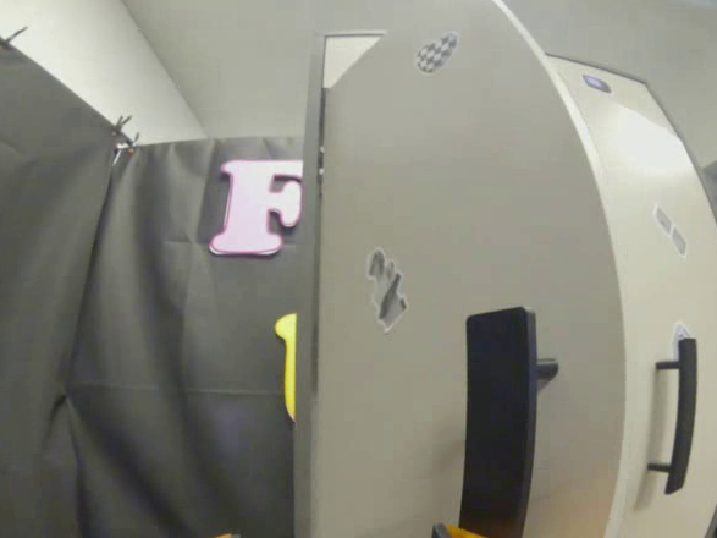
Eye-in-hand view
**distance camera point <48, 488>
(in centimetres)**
44.7 centimetres

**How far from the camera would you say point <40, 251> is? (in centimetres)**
59.0 centimetres

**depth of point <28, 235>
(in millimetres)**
557 millimetres

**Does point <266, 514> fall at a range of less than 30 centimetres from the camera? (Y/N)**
N

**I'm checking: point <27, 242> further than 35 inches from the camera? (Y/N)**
N

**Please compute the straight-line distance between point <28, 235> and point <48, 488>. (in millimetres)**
559 millimetres

